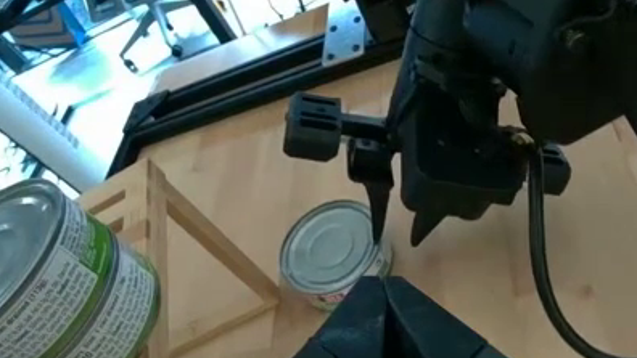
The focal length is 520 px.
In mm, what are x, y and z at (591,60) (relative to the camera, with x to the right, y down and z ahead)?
(103, -45, 195)

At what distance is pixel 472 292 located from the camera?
1.150 feet

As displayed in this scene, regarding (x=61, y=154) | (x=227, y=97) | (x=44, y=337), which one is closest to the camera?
(x=44, y=337)

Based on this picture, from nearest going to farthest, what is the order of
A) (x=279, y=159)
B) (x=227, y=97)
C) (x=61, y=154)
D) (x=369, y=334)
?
(x=369, y=334) < (x=279, y=159) < (x=227, y=97) < (x=61, y=154)

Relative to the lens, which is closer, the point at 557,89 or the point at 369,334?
the point at 369,334

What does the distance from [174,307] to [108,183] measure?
0.19 m

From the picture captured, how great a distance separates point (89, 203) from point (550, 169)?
0.28 m

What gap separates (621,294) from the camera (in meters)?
0.31

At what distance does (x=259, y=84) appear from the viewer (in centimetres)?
62.6

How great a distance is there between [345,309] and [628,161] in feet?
1.15

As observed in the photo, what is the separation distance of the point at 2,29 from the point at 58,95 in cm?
148.0

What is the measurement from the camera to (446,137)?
10.14 inches

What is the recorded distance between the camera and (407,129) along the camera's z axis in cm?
27.0

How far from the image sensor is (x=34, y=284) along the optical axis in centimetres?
18.6

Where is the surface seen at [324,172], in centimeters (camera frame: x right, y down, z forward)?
(0.6, -0.5, 50.0)

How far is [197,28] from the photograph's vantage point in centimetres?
311.8

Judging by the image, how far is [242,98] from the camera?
2.047 ft

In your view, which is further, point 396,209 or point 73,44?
point 73,44

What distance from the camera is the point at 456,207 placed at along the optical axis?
268mm

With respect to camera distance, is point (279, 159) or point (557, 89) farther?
point (279, 159)

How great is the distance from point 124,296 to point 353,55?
41.4 centimetres

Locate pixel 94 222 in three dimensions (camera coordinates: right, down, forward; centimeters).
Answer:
(-9.4, 1.8, 21.9)

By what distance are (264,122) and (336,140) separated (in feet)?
1.02
